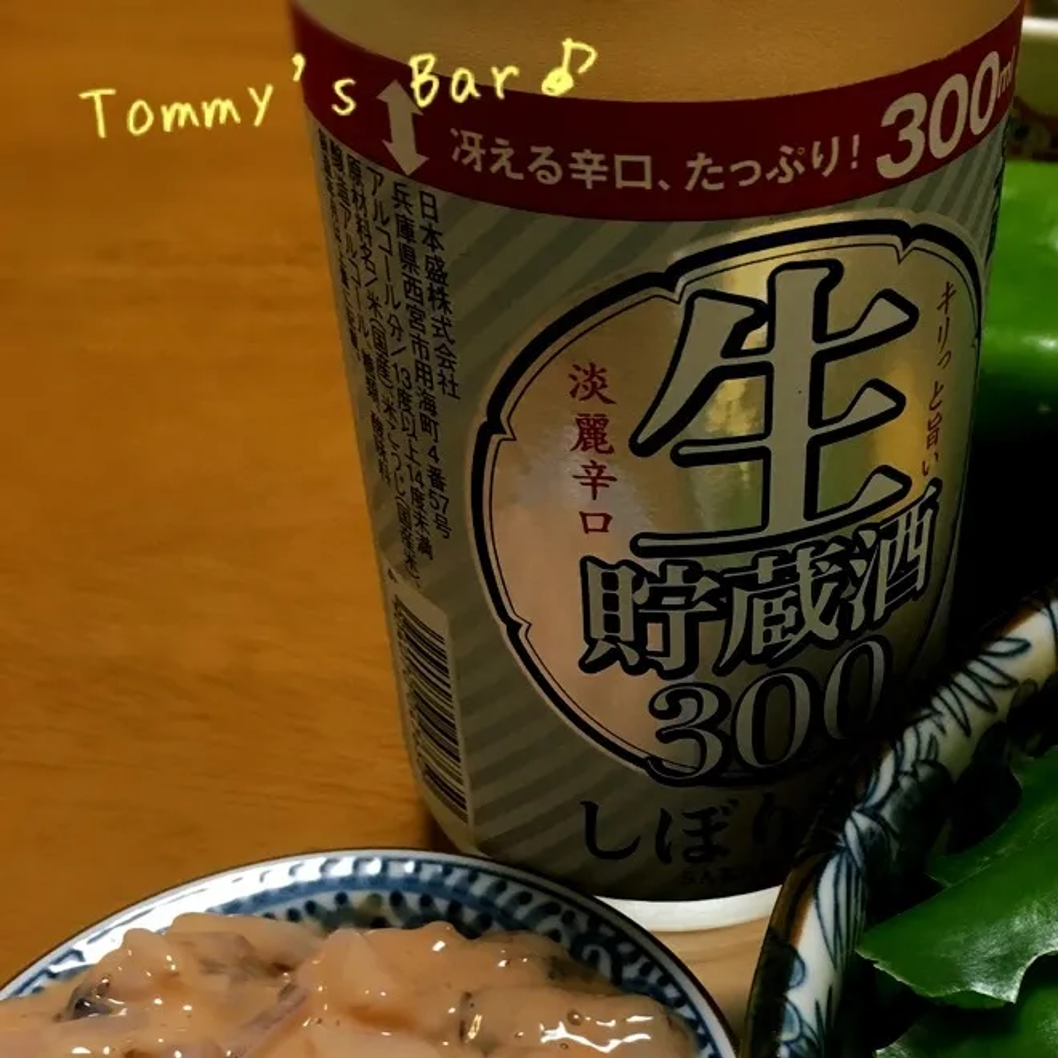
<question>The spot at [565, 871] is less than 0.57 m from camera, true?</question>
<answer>yes</answer>
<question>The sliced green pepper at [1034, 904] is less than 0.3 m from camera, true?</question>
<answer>yes</answer>
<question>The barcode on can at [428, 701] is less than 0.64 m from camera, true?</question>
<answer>yes</answer>
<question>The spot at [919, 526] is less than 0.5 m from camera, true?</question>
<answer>yes</answer>
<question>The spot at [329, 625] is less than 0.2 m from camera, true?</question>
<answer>no</answer>
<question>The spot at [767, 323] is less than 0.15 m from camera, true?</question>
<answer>no</answer>
